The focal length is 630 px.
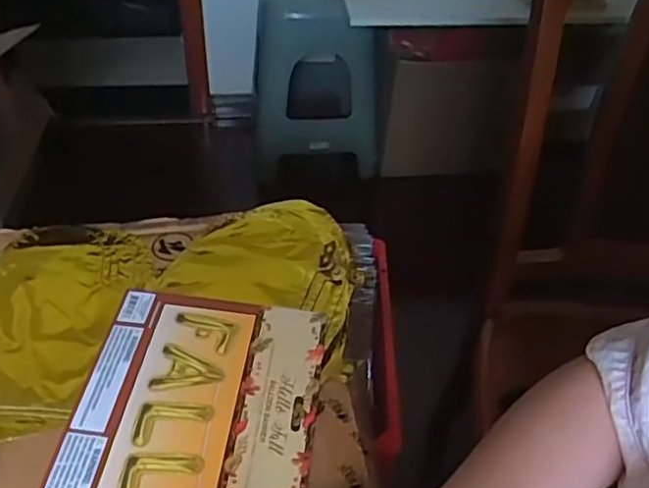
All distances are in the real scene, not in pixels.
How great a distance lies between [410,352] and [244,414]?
3.935 ft

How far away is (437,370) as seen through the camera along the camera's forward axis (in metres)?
1.568

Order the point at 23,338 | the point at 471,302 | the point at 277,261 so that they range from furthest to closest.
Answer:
the point at 471,302, the point at 277,261, the point at 23,338

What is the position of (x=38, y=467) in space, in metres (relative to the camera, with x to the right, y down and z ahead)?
(-0.183, 0.143, 0.389)

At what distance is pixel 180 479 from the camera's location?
1.275 ft

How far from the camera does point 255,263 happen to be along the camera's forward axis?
544 millimetres

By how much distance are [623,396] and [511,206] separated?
91.4cm

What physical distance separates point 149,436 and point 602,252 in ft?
2.797

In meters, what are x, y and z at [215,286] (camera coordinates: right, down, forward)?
(-0.093, 0.036, 0.529)

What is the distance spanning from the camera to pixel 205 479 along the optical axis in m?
0.389

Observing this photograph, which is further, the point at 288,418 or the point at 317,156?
the point at 317,156

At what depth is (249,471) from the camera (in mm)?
396

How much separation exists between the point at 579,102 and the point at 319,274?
7.523 ft

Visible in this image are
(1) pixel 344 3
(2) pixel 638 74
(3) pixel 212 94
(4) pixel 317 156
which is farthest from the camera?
(3) pixel 212 94

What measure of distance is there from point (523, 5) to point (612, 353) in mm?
1768

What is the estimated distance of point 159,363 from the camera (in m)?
0.454

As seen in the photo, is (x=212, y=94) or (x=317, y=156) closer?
(x=317, y=156)

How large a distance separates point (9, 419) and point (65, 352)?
0.207 feet

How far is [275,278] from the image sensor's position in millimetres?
540

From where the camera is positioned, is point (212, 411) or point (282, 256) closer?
point (212, 411)

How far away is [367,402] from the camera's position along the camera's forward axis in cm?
83.7

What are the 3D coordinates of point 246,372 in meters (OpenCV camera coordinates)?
(-0.057, 0.094, 0.455)

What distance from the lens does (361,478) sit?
1.324ft
